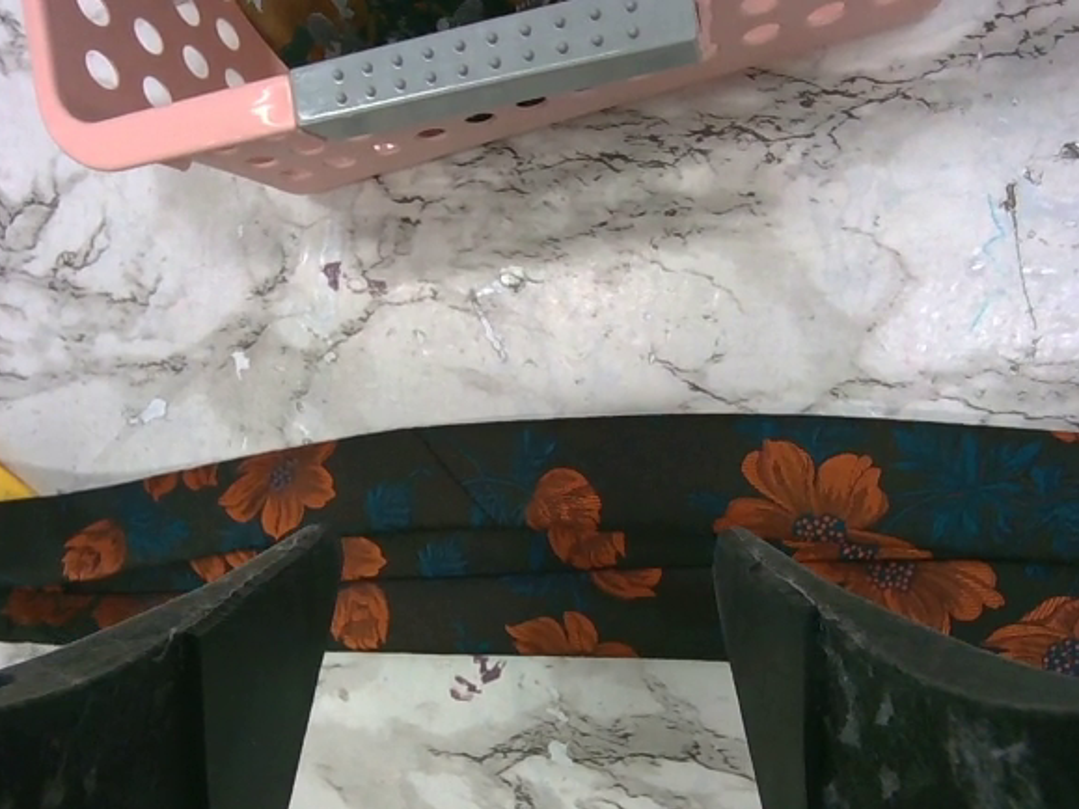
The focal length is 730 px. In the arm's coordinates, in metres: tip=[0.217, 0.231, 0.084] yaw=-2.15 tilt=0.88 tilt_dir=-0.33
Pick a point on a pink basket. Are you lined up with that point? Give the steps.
Pink basket: at (146, 82)
Where the gripper would land if lowered vertically: (592, 517)
Gap right in the picture ≈ -0.101 m
Gap up in the picture ≈ 0.114 m
Picture right, in the arm's axes = (cos(yaw), sin(yaw)) = (cos(-2.15), sin(-2.15)) = (-0.547, -0.837)
Picture up, in the arm's axes = (-sin(yaw), cos(yaw)) = (0.837, -0.547)
Move = gap right × picture right + gap up × picture up = -0.101 × (-0.547, -0.837) + 0.114 × (0.837, -0.547) = (0.151, 0.022) m
Target = tip + move = (0.217, 0.231) + (0.151, 0.022) = (0.368, 0.253) m
Distance to move = √(0.151² + 0.022²) = 0.153 m
Lined up (within 0.02 m)? 0.153 ≥ 0.02, so no
